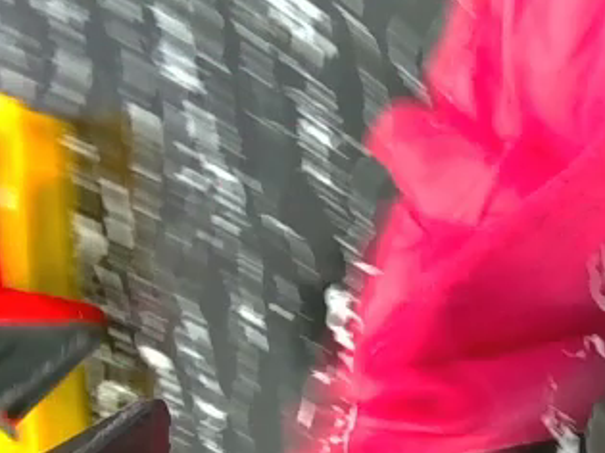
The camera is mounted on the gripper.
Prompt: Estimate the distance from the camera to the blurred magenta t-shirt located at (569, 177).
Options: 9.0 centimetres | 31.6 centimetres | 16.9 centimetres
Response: 31.6 centimetres

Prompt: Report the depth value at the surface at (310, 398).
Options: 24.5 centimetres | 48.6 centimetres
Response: 48.6 centimetres

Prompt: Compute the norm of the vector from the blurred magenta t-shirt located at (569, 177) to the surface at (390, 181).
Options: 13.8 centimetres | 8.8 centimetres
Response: 13.8 centimetres

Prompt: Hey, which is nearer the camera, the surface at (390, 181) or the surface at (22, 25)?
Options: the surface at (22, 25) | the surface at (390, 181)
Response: the surface at (390, 181)

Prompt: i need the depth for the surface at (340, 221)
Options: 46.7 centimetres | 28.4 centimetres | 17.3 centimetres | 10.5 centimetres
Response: 46.7 centimetres

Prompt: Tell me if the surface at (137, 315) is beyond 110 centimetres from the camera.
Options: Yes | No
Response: No

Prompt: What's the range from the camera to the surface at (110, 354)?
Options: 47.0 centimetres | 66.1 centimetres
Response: 66.1 centimetres

